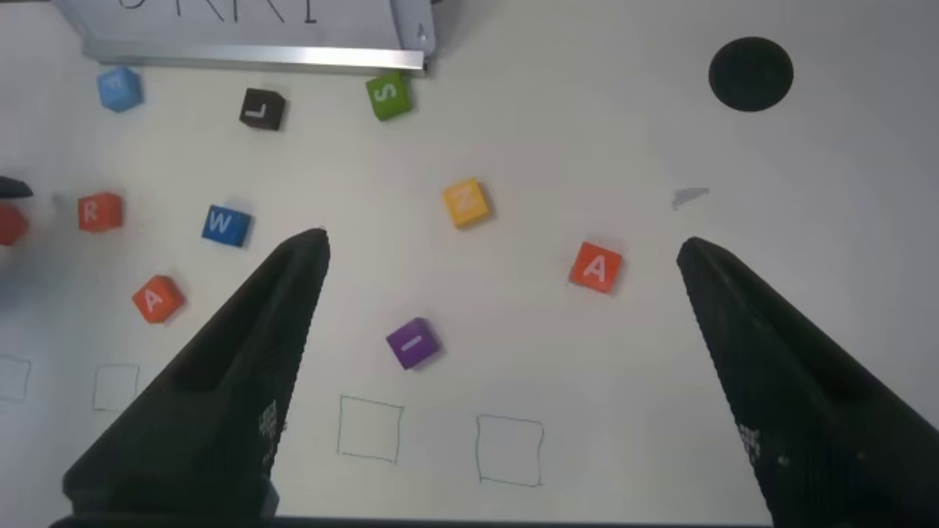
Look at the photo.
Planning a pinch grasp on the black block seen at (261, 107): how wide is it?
3.4 cm.
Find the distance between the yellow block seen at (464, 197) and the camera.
36.6 cm.
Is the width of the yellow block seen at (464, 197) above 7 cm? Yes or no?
No.
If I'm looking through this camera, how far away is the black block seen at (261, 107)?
40.0 cm.
